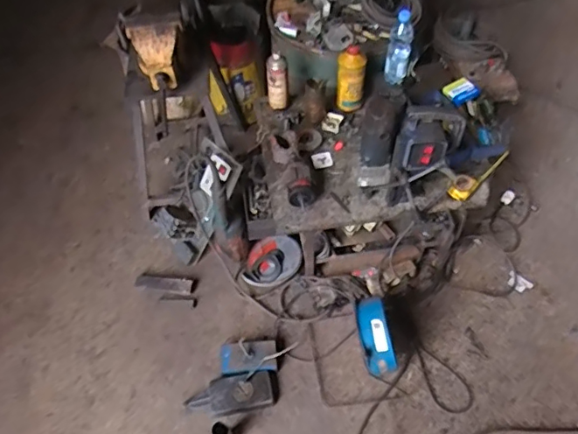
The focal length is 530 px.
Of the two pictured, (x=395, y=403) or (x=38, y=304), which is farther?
(x=38, y=304)

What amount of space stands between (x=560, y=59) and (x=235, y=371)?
1817 mm

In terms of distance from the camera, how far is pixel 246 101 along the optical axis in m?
1.923

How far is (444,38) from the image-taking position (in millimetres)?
1766

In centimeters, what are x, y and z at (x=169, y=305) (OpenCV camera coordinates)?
(-35.8, 26.5, 157.4)

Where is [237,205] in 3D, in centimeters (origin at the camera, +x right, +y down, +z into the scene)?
(-16.2, -3.7, 165.0)

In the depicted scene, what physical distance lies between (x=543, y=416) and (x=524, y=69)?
136.8 cm

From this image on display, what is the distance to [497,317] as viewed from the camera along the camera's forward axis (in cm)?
154.3

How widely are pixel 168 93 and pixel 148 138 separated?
491 mm

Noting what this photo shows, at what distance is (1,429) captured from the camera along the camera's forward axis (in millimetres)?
1381

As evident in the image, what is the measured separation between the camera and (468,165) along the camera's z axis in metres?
1.496

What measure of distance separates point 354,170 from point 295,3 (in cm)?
70.3

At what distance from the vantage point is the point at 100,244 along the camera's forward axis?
1.697 metres

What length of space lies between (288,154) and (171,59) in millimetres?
398

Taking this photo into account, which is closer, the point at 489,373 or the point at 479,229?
the point at 489,373

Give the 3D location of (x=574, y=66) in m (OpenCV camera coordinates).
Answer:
(1.161, -0.614, 2.143)

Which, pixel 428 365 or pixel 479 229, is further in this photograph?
pixel 479 229

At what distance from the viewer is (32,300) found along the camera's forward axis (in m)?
1.593

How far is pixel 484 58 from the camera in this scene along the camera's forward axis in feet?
5.587

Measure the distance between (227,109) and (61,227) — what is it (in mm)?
705

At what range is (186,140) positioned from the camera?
196.6cm
